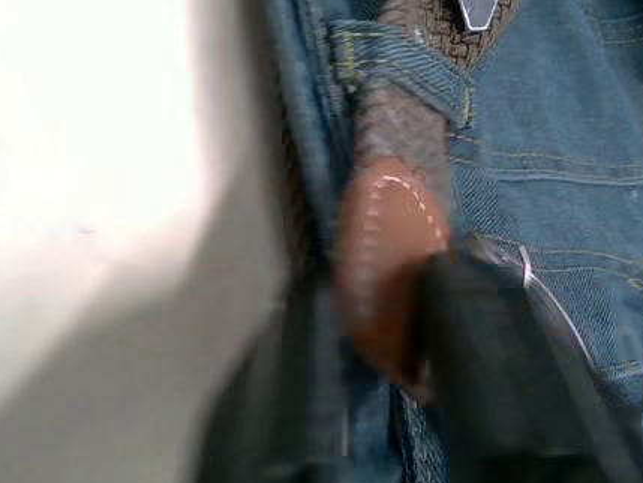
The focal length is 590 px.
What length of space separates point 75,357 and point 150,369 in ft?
0.035

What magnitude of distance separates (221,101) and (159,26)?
0.060 feet

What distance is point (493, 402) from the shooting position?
0.209 feet

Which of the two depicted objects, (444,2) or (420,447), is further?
(444,2)

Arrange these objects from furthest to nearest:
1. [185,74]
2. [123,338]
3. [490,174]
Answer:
[490,174] → [185,74] → [123,338]

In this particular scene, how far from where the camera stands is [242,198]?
10.8 centimetres

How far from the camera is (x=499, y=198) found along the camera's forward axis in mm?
151

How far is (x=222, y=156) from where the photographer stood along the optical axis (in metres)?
0.109

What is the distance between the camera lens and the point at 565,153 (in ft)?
0.618

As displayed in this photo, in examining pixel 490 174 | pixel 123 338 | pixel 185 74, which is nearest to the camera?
pixel 123 338

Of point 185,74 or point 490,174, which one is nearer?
point 185,74

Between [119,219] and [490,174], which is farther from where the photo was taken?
[490,174]

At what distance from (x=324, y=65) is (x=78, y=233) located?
0.172ft

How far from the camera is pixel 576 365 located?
6.7 cm

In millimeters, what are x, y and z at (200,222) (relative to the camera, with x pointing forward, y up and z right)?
(103, 3, -21)

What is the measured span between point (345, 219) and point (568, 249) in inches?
3.81

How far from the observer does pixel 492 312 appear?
74mm

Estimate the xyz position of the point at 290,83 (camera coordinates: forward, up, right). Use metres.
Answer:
(0.110, 0.030, -0.006)

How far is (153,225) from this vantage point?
99 mm

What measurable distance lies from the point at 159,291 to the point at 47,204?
21 millimetres

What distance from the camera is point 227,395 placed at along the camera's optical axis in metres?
0.070

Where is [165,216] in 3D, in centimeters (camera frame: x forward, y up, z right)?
(10.1, 0.4, -2.6)
